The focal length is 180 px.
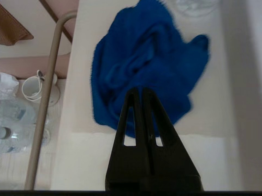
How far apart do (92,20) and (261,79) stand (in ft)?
0.790

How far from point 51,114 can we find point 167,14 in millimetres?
642

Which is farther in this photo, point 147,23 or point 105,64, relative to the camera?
point 105,64

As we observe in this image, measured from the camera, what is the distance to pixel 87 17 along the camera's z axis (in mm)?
286

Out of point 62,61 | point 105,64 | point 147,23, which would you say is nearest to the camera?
point 147,23

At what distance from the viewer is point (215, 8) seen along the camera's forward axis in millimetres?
254

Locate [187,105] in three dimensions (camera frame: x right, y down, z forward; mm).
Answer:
(62, 8, 199)

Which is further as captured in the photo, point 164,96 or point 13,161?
point 13,161

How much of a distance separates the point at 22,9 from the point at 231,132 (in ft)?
1.341

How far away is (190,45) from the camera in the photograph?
0.214m

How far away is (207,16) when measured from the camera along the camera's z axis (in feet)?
0.861

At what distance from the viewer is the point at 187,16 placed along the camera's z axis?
26.9 centimetres

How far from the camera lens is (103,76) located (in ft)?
0.672

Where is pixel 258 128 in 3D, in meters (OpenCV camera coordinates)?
(0.124, 0.030, 0.177)

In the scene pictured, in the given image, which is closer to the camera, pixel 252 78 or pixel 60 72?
pixel 252 78

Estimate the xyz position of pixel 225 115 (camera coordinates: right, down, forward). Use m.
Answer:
(0.115, 0.022, 0.220)

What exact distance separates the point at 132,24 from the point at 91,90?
96 millimetres

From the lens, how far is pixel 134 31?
0.168m

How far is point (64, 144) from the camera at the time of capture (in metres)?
0.230

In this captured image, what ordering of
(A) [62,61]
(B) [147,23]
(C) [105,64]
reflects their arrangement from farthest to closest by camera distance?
1. (A) [62,61]
2. (C) [105,64]
3. (B) [147,23]

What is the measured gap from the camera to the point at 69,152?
22.5 cm

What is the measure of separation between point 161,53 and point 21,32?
37.4 cm

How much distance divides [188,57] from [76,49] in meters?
0.164
